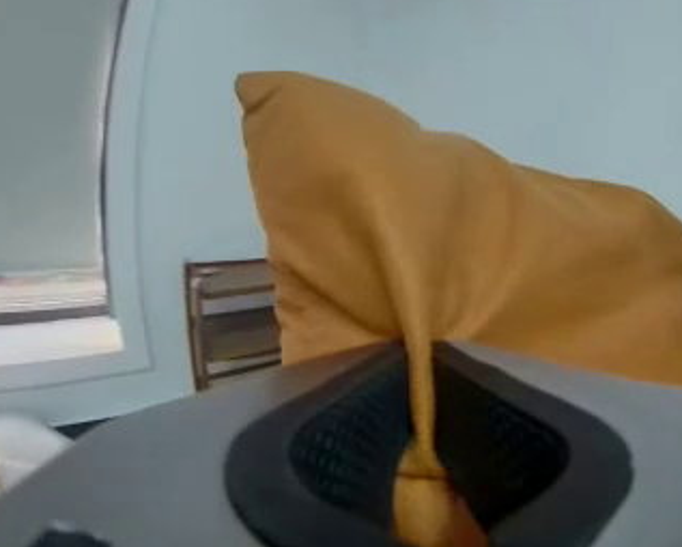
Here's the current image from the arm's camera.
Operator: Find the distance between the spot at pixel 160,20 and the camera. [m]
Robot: 0.843
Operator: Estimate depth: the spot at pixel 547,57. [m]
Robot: 0.768
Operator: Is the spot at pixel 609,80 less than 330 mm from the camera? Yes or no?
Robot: No
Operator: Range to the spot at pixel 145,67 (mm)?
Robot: 887
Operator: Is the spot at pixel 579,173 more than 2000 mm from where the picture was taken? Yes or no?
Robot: No
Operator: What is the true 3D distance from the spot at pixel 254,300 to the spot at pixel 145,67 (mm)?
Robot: 962
